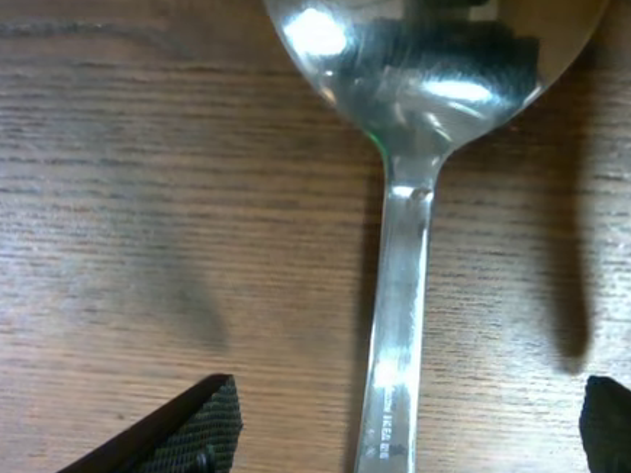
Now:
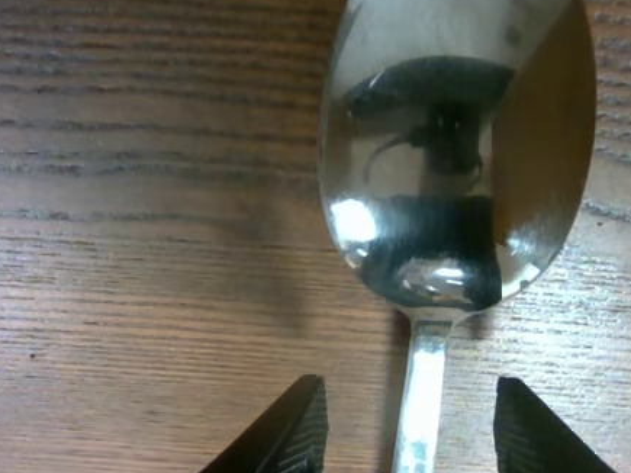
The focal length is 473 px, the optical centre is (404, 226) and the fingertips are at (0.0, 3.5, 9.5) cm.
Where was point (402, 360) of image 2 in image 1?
[381, 235]
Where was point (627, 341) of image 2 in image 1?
out of view
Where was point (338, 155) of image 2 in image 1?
out of view
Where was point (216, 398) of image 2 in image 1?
[162, 291]
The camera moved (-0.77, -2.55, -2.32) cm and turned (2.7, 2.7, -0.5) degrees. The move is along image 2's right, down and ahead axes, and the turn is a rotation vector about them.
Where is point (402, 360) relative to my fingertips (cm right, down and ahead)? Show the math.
Match in image 1: (381, 235)
Lens distortion: small
With the camera's turn undone = (381, 235) rotated by (-2.7, -2.7, 0.5) degrees = (358, 257)
Shift in y = 257 − 360 = -103 px
Pixels from centre = 257 − 226 = 31 px
Depth = (focal length × move down − pixels from centre × move ahead) ÷ shift = (473 × (-2.55) − 31 × (-2.32)) ÷ (-103) = (-1206.15 − (-71.92)) ÷ (-103) = -1134.23 ÷ (-103) = 11.0 cm
Right of the camera = (x − centre x) × depth ÷ focal length = (402 − 404) × 11.0 ÷ 473 = 0.0 cm
Down from the camera = (y − centre y) × depth ÷ focal length = (360 − 226) × 11.0 ÷ 473 = 3.1 cm
From the fingertips = (right, down, depth) − fingertips = (0.0, 3.1, 11.0) − (0.0, 3.5, 9.5) = (0.0, -0.4, 1.5) cm
Would closing now pinch that exact spot? no
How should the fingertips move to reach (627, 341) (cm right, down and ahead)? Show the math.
Match in image 1: out of view, so can't triangulate
Depth by eye ≈ 10.6 cm
Right of the camera = (x − centre x) × depth ÷ focal length = (627 − 404) × 10.6 ÷ 473 = 5.0 cm
Down from the camera = (y − centre y) × depth ÷ focal length = (341 − 226) × 10.6 ÷ 473 = 2.6 cm
From the fingertips = (right, down, depth) − fingertips = (5.0, 2.6, 10.6) − (0.0, 3.5, 9.5) = (5.0, -0.9, 1.1) cm
Would closing now pinch that exact spot? no
